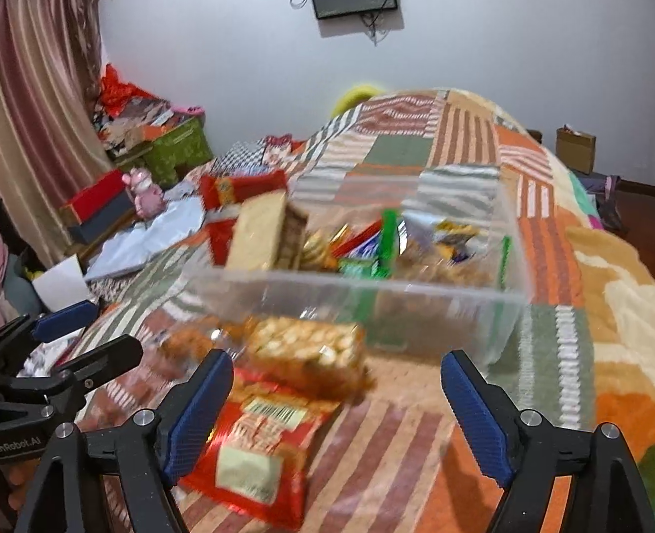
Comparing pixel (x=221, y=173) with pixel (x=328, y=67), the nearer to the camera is pixel (x=221, y=173).
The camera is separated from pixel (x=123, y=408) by 0.219 m.
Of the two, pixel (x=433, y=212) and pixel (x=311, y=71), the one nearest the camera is pixel (x=433, y=212).
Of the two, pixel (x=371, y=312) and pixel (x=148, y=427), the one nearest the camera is pixel (x=148, y=427).
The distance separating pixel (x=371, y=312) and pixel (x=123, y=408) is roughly 0.241 m.
